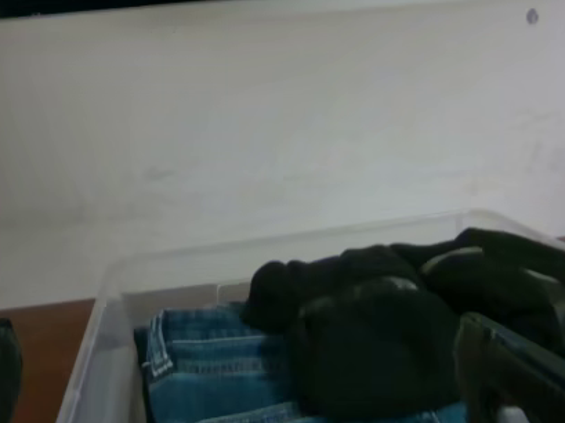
- Which is closer to your fingertips, the black garment at (369, 326) or the container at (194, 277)?
= black garment
- Range to the jeans at (216, 365), in metres? A rough figure will do. Digits only.
= 0.30
- Is the jeans at (216, 365) sitting left or right of the fingertips?
= left
- Where does the jeans at (216, 365) lie vertically with respect to the gripper's line of approach, according to the wrist camera, in metres? A rough figure will do. Digits only. Count down as positive.
= 0.17
